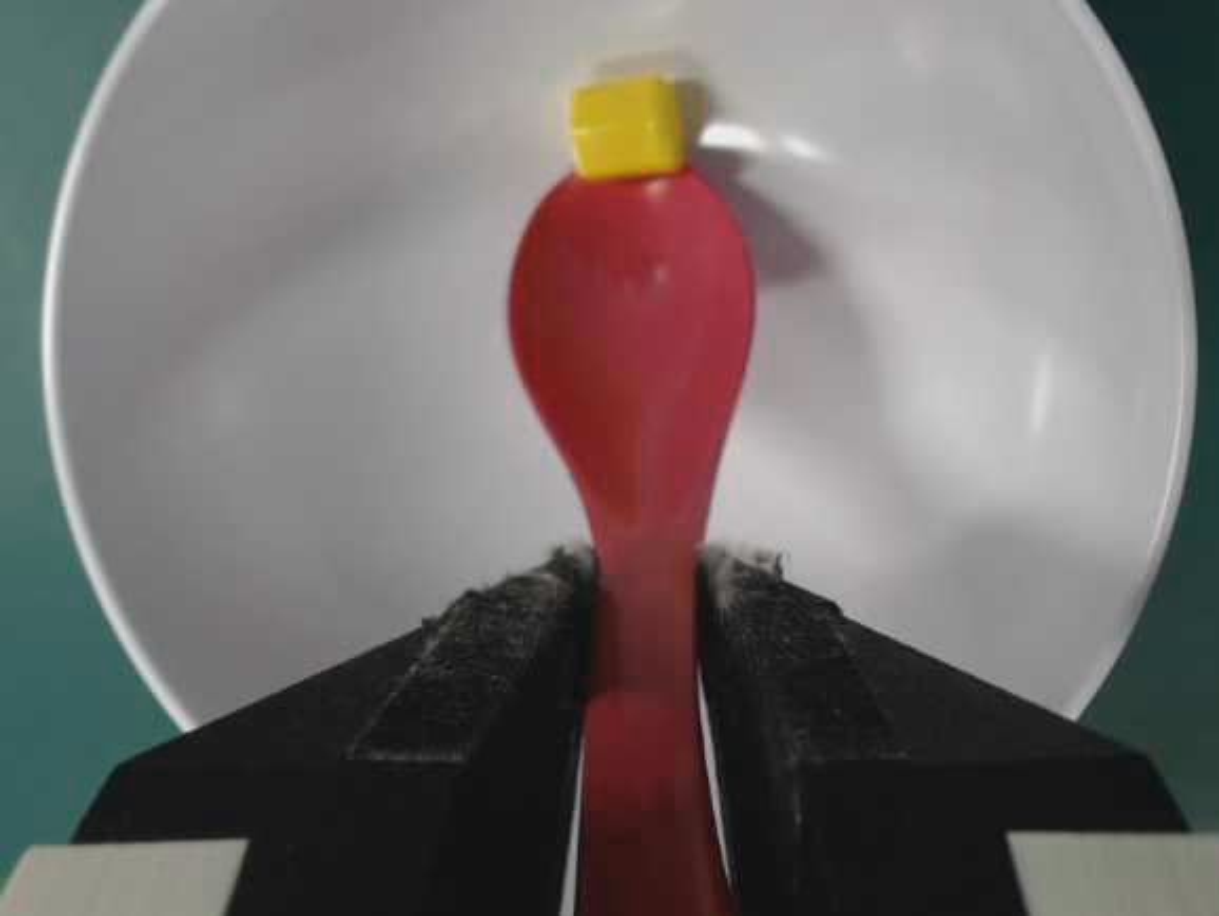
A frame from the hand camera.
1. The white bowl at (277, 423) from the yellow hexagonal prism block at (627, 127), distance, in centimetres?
~7.1 centimetres
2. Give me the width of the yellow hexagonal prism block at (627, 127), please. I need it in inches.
~0.6 inches
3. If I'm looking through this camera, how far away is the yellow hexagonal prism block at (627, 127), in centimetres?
~18.9 centimetres
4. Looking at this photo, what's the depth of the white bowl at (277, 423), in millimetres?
~211 millimetres
